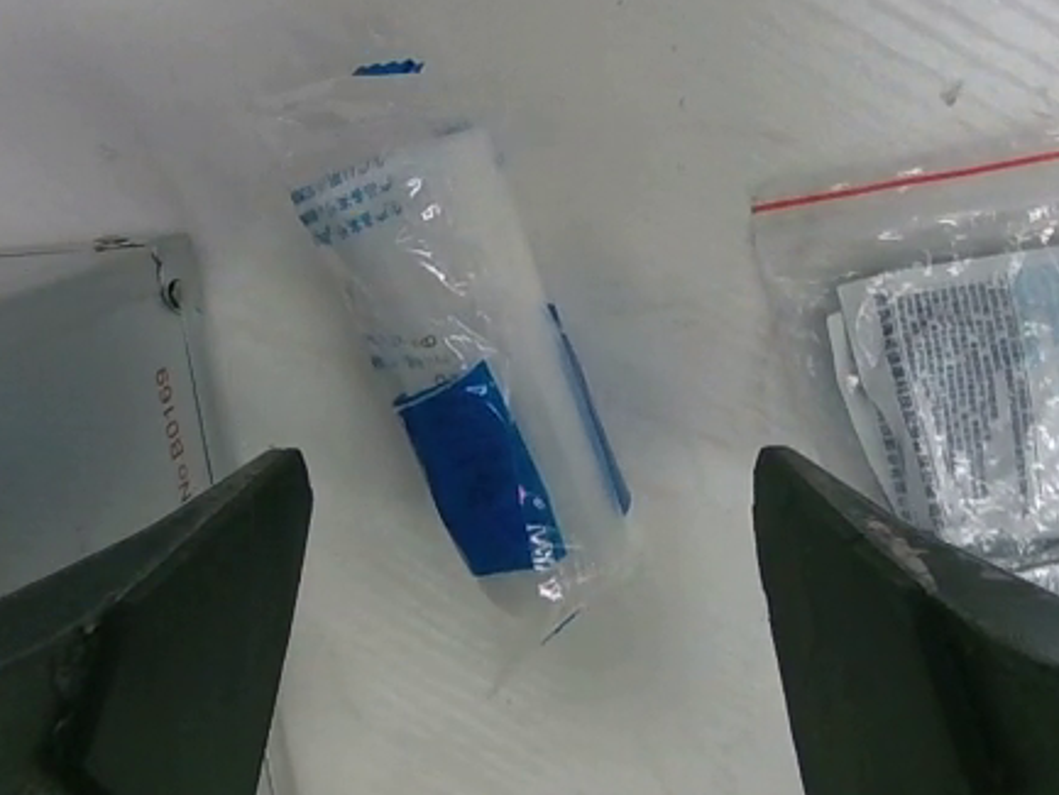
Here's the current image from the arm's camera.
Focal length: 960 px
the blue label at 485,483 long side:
3.4cm
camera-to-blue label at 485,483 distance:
15.8cm
